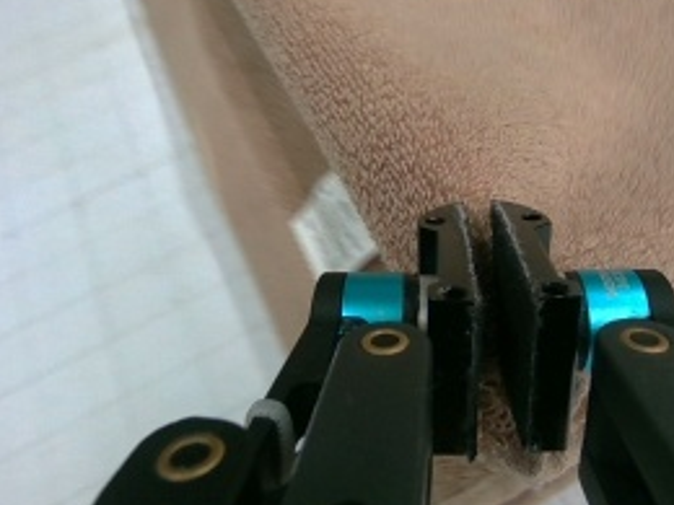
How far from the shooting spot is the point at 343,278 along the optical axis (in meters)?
0.089

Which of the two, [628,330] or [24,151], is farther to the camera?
[24,151]

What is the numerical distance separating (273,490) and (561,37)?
0.175 metres

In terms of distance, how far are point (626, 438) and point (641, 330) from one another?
15mm

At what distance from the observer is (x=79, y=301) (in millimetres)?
193

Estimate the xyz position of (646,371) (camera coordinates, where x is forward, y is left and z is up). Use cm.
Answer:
(6.1, -3.5, -1.4)

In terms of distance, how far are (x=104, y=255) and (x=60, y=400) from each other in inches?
1.87

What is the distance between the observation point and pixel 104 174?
217mm

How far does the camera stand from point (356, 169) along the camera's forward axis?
0.156 m

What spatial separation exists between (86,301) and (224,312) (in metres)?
0.047

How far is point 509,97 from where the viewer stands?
0.169 m

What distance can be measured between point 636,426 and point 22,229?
0.693 ft

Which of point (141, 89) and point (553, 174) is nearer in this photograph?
point (553, 174)

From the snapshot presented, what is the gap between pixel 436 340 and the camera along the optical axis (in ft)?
0.263

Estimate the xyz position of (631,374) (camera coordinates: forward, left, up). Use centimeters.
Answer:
(6.1, -3.4, -1.4)

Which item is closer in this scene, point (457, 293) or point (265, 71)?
point (457, 293)

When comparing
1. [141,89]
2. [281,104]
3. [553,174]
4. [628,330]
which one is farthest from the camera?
[141,89]

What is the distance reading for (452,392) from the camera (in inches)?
3.21

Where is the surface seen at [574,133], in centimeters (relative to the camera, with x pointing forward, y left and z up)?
(16.1, -7.2, 3.6)

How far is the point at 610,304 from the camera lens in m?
0.077

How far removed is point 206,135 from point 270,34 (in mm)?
47

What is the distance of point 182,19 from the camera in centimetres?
24.4

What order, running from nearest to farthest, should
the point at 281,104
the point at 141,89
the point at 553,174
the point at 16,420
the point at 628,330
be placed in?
the point at 628,330
the point at 553,174
the point at 16,420
the point at 281,104
the point at 141,89
